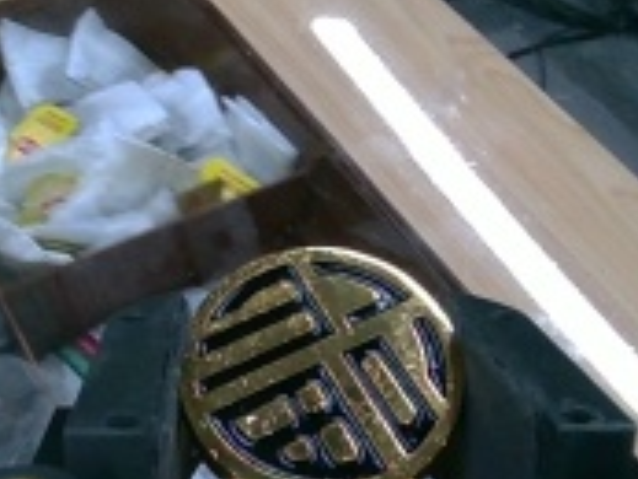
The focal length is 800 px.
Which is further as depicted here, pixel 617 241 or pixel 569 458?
pixel 617 241

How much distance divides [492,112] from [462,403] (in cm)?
33.9

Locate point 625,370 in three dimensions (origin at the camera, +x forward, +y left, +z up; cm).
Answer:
(32.6, -12.0, -5.2)

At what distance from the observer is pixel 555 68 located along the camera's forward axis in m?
1.547

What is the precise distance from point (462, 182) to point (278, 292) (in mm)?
291

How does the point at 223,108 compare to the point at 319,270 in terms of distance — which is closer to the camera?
the point at 319,270

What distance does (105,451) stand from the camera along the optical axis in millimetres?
69

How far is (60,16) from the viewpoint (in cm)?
33.0

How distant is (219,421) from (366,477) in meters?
0.017

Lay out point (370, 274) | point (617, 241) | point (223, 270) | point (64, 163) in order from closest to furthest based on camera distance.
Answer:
1. point (370, 274)
2. point (64, 163)
3. point (223, 270)
4. point (617, 241)

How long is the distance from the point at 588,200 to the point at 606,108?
119.6 cm

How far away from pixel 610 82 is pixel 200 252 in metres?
1.406

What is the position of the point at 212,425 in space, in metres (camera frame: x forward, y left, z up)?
(0.087, 0.012, -0.021)

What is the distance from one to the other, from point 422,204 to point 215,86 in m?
0.105

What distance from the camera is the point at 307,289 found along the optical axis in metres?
0.097

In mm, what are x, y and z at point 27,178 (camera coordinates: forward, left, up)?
(271, 101, 21)

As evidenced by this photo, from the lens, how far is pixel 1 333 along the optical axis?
23.7cm

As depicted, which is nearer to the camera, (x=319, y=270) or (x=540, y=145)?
(x=319, y=270)

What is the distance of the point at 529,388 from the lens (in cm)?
7.9

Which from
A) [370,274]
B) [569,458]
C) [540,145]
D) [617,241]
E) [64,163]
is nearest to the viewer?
[569,458]

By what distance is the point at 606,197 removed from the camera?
387mm

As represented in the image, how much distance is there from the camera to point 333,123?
0.391 metres

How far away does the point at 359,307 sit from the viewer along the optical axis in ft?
0.312
